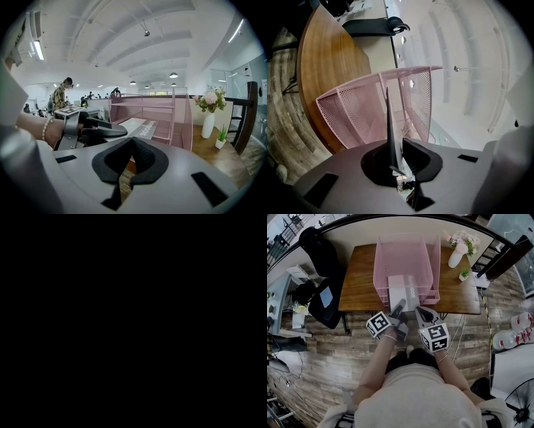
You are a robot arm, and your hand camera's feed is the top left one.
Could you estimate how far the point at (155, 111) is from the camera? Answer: Around 47 cm
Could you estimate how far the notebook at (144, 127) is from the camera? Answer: Around 19 cm
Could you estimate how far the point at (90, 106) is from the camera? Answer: Around 195 cm
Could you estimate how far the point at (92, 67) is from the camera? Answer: Around 351 cm
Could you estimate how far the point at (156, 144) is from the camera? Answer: Around 8 cm
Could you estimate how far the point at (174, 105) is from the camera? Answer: Around 12 cm
